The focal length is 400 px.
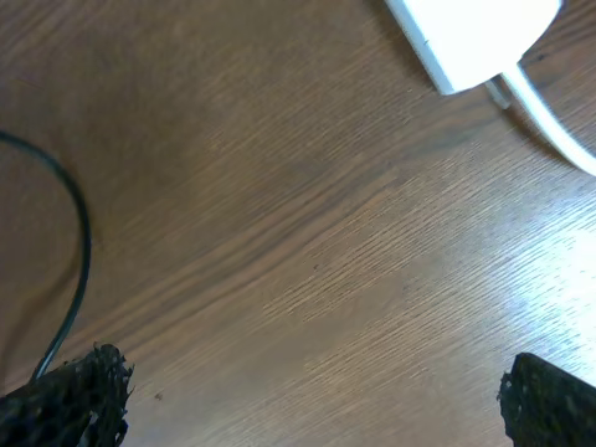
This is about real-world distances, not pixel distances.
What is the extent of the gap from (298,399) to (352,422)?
0.123 ft

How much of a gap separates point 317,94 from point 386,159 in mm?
53

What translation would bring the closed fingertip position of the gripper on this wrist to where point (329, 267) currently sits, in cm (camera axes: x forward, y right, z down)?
(14.3, 1.4, -0.9)

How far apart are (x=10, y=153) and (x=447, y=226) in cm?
25.7

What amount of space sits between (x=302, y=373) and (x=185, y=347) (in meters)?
0.074

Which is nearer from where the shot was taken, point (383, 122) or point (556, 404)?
point (556, 404)

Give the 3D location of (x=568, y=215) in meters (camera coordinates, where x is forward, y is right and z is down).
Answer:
(0.222, 0.155, -0.005)

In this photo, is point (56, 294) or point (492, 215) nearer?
point (492, 215)

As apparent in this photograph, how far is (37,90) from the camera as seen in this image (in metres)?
0.234

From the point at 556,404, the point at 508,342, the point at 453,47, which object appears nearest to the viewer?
the point at 556,404

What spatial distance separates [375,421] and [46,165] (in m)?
0.252

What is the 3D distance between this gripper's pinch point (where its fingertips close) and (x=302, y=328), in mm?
153

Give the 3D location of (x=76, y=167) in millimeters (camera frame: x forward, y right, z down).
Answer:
(239, -128, -33)

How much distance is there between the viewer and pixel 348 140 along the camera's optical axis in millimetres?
224

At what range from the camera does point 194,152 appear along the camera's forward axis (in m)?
0.233

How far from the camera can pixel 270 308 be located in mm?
245

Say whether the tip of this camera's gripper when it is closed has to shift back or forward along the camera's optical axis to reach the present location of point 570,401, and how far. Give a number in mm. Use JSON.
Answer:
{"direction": "back", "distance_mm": 26}

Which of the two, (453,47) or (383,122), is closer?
(453,47)

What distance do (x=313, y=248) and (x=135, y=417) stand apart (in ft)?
0.527

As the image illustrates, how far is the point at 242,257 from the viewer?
24.1 centimetres

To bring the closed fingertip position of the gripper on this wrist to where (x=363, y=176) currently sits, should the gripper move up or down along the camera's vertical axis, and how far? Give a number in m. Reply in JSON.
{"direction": "up", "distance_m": 0.061}

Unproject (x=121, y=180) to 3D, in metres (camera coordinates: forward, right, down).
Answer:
(0.239, -0.102, -0.025)

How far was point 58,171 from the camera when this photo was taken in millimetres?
241

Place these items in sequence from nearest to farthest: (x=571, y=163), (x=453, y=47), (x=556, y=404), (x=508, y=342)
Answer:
(x=556, y=404) → (x=453, y=47) → (x=571, y=163) → (x=508, y=342)

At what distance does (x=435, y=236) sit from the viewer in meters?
0.230

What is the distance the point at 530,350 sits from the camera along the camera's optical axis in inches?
9.34

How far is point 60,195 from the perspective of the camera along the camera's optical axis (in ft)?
0.797
